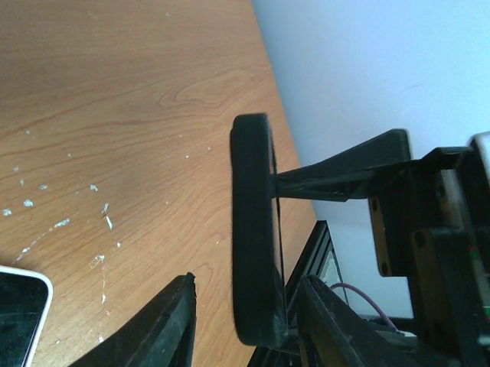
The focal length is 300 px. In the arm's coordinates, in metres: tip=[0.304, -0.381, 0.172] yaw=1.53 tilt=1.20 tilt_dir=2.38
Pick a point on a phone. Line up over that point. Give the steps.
Phone: pixel (26, 290)
Where the gripper would land: (24, 292)
Gap right in the image ≈ 0.002 m
Gap up in the image ≈ 0.000 m
Image right, in the arm's axes = (cos(yaw), sin(yaw)) = (cos(1.53), sin(1.53)) = (0.041, 0.999)
Image up, in the arm's axes = (-sin(yaw), cos(yaw)) = (-0.999, 0.041)
Move = gap right × image right + gap up × image up = 0.002 × (0.041, 0.999) + 0.000 × (-0.999, 0.041) = (0.000, 0.002) m
Goal = tip + move = (0.304, -0.381) + (0.000, 0.002) = (0.304, -0.379) m
Distance to move = √(0.000² + 0.002²) = 0.002 m
Lined up before the move (within 0.02 m)? 0.002 < 0.02, so yes
